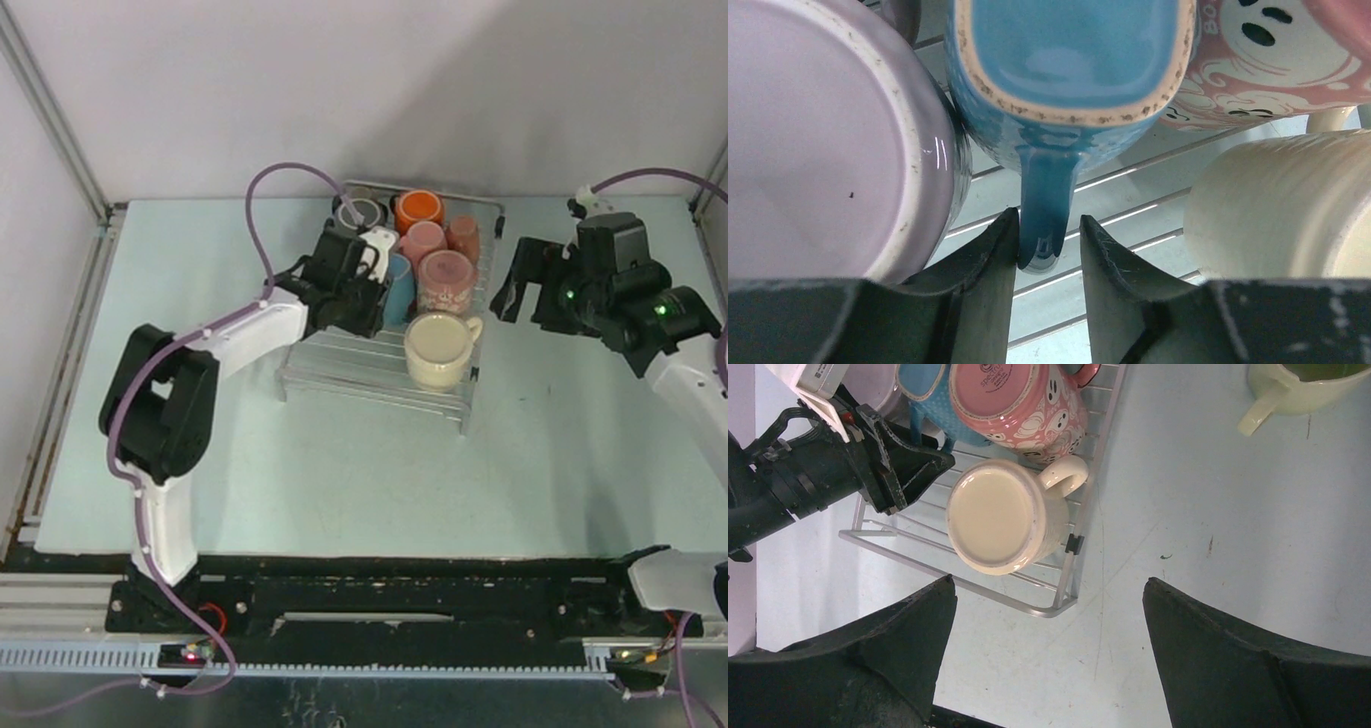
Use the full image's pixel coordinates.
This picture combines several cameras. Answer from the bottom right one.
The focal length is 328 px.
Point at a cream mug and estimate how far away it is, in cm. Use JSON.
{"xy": [1005, 516], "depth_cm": 28.1}
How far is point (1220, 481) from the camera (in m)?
0.334
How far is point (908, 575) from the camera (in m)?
0.488
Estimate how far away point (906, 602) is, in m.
0.109
